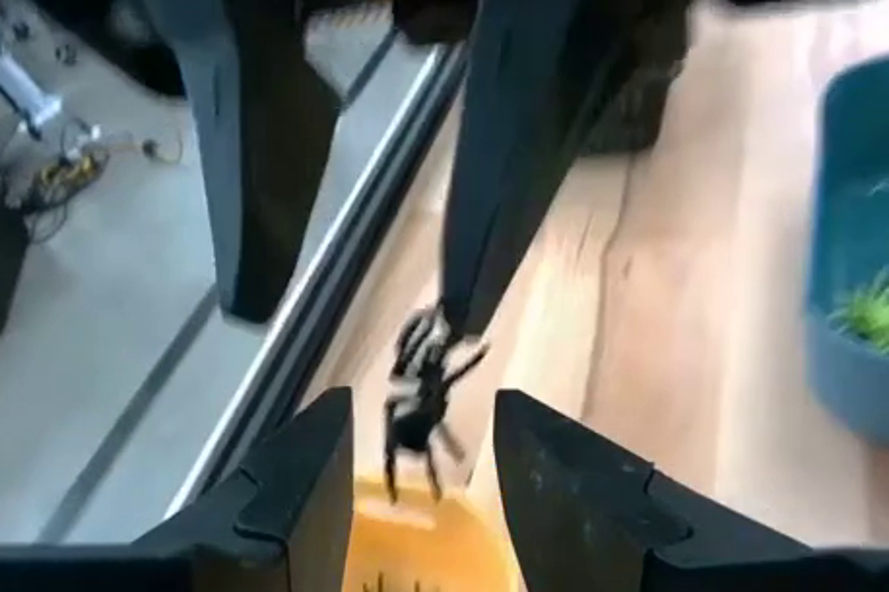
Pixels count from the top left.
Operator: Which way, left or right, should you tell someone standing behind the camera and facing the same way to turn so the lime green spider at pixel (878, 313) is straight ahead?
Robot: Right.
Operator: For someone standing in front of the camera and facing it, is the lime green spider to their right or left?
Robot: Left.
